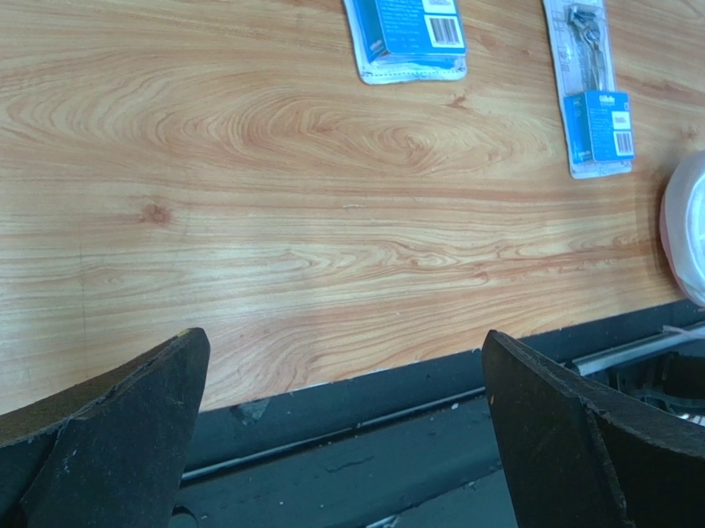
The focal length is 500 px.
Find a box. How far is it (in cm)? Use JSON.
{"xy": [596, 109], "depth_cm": 47.8}
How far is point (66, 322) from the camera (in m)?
0.253
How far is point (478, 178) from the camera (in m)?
0.416
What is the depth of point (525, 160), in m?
0.450
